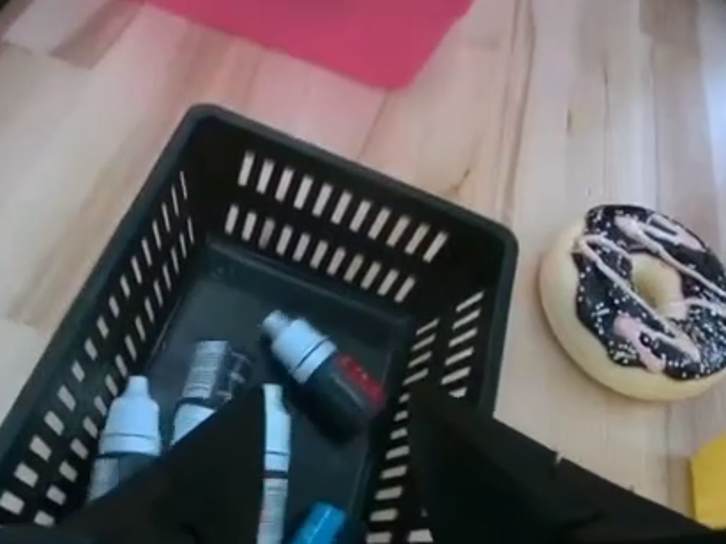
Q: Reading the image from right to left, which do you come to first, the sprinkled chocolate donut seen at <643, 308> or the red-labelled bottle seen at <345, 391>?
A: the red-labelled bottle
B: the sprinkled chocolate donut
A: B
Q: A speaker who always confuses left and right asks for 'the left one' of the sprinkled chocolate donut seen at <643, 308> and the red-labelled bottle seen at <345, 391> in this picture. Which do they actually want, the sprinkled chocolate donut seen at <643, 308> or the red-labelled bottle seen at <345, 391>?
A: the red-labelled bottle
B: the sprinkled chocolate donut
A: B
